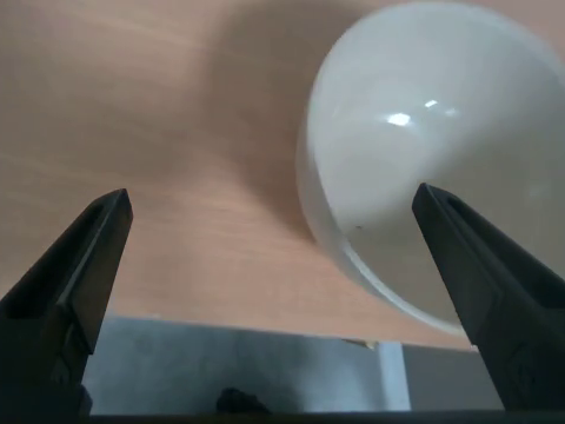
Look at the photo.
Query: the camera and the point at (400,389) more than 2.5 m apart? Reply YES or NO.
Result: NO.
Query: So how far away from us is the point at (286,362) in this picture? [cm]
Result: Along the camera's viewing axis, the point at (286,362) is 96.0 cm out.
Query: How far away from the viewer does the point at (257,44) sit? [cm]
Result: The point at (257,44) is at a depth of 18.9 cm.
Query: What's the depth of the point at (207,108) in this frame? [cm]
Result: In camera coordinates, the point at (207,108) has a depth of 17.3 cm.
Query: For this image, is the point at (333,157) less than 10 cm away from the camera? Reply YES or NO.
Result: NO.
